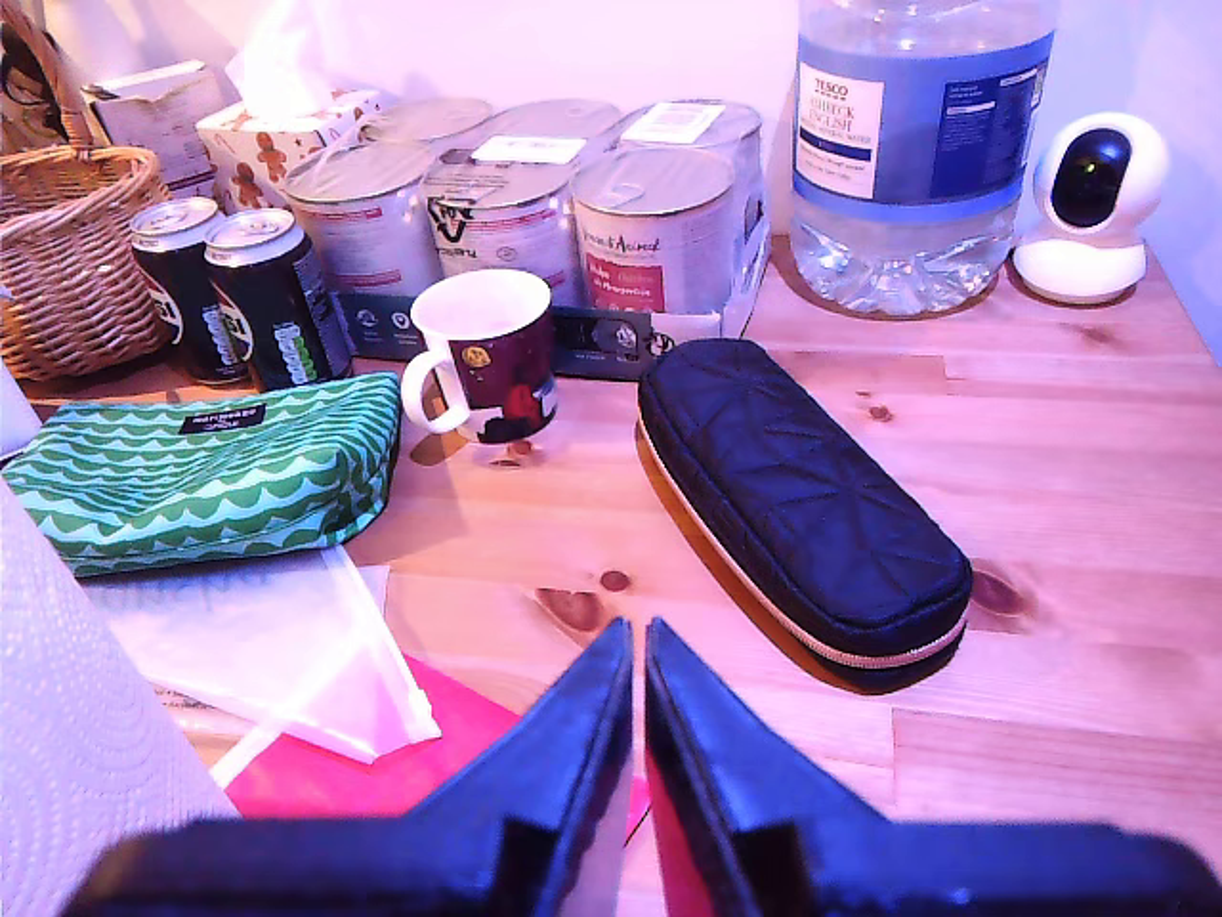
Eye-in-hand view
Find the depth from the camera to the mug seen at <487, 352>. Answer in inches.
The depth is 19.1 inches.
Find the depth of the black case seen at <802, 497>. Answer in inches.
The depth is 15.7 inches.
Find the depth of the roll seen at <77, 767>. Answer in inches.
The depth is 8.2 inches.
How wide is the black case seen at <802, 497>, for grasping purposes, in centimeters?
Around 9.6 centimeters across.
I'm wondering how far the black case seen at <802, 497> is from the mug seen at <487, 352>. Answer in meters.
That's roughly 0.197 meters.
